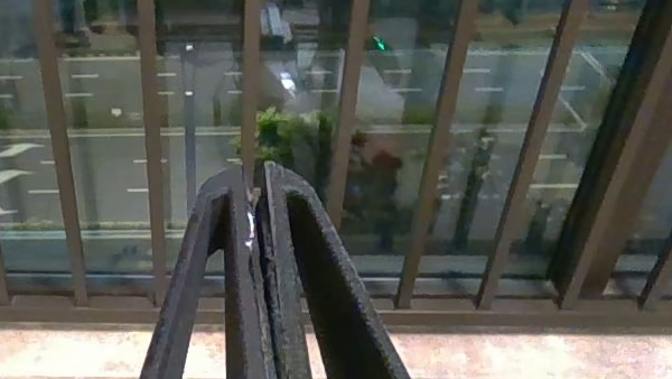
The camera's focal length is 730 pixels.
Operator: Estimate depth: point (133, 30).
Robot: 93.6 cm
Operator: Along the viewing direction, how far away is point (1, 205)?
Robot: 107.2 cm
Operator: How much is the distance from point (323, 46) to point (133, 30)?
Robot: 24.9 cm
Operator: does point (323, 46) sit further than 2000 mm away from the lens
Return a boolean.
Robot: False
